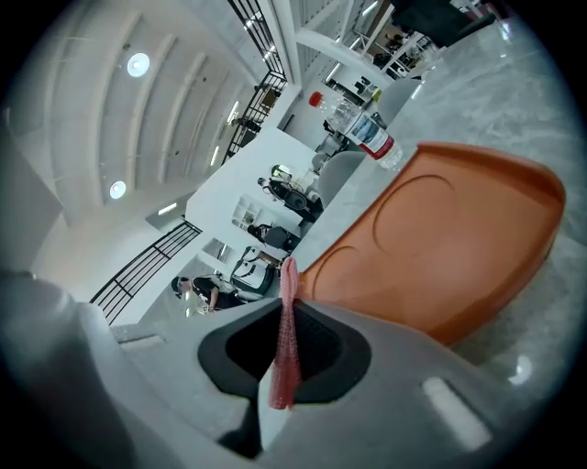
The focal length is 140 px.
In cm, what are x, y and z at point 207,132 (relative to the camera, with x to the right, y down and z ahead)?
(-323.5, -387.0, 427.8)

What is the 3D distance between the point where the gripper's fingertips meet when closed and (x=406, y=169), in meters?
0.179

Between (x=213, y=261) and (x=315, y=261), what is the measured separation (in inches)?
177.71

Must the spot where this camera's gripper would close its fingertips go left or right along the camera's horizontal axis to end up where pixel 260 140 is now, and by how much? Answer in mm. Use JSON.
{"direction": "left", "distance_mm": 693}

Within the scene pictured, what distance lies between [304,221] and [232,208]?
201.8 cm

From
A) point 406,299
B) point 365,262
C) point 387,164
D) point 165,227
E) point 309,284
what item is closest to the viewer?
point 406,299

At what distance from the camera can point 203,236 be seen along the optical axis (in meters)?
4.153

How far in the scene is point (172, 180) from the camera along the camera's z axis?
4.782 meters

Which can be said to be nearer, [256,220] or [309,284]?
[309,284]

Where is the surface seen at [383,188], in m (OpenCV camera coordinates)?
(0.195, -0.089, 0.251)

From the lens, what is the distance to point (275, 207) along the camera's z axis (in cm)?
349.7

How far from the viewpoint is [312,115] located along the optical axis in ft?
12.503

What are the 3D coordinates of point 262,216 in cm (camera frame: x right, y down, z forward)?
(-73.6, -38.1, 363.8)

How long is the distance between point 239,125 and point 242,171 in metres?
2.257

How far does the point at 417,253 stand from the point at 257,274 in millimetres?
3883

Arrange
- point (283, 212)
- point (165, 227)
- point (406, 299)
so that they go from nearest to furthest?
point (406, 299) < point (283, 212) < point (165, 227)

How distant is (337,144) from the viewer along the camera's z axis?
4.053 metres

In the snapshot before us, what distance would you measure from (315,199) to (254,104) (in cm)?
382.8

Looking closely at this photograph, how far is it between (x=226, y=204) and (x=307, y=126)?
12.026 feet

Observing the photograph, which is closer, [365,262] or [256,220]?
[365,262]

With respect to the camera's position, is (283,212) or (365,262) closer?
(365,262)

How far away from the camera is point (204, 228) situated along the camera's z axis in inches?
161.83

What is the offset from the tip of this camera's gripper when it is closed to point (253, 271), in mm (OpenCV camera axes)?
(-995, 1058, 3523)

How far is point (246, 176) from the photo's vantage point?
10.767ft

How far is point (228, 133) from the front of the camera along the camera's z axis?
436.3 centimetres

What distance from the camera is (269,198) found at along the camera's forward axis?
3.425 m

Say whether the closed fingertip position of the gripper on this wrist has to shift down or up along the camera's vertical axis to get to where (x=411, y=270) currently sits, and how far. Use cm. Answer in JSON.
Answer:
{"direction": "up", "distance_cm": 2.5}
